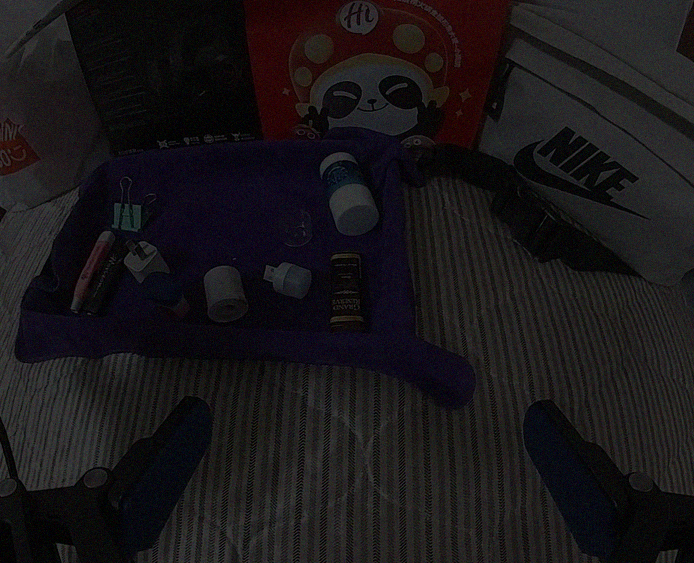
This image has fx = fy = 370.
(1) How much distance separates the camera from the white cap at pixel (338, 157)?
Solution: around 31.6 cm
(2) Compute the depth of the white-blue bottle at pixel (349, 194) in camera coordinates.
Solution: around 28.7 cm
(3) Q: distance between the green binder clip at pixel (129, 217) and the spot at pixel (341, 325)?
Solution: around 24.1 cm
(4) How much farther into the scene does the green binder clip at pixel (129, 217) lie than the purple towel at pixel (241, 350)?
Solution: around 9.0 cm
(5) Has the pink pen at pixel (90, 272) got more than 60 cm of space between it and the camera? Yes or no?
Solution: no
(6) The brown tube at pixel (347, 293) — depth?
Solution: around 26.4 cm
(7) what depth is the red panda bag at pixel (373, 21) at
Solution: around 26.0 cm
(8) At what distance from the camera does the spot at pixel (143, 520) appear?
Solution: around 6.2 cm
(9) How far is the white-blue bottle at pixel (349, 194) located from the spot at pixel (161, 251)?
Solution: around 17.7 cm
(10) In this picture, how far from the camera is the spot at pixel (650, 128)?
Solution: around 20.7 cm
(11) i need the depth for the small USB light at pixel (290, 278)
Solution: around 25.9 cm
